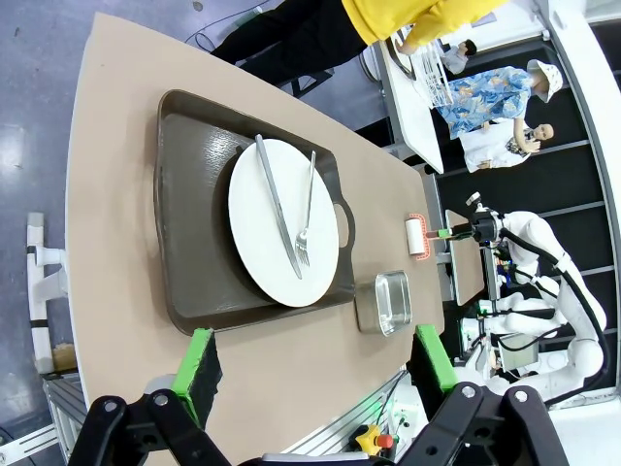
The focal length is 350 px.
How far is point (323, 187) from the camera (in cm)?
61.8
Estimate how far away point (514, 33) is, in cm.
334.7
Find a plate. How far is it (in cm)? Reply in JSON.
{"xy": [257, 238], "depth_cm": 46.8}
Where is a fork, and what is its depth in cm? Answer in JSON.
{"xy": [301, 240], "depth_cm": 55.1}
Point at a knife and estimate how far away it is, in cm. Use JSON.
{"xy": [262, 150], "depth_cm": 48.9}
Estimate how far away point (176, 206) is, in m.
0.387
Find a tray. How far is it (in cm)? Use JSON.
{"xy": [212, 291], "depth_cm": 40.9}
